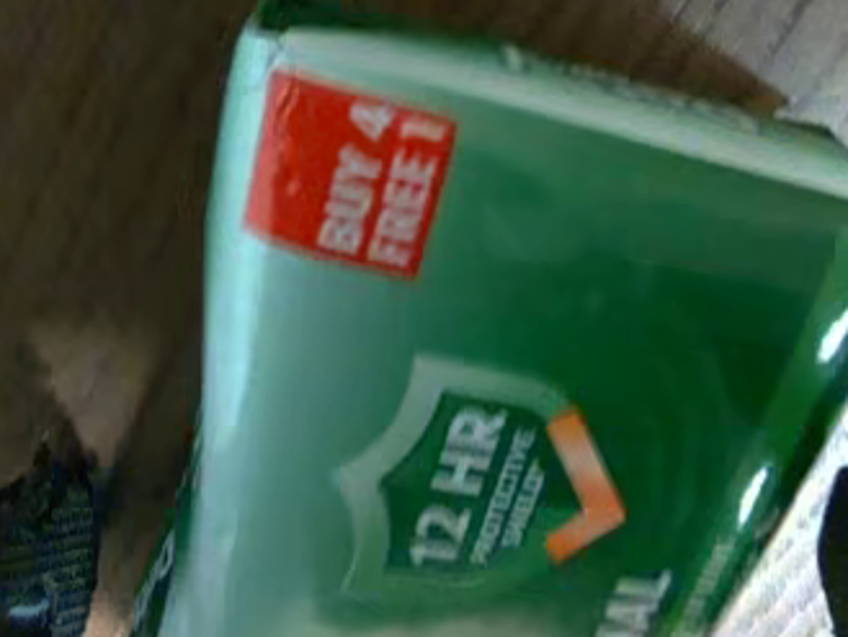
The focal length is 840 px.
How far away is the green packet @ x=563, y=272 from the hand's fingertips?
43 mm
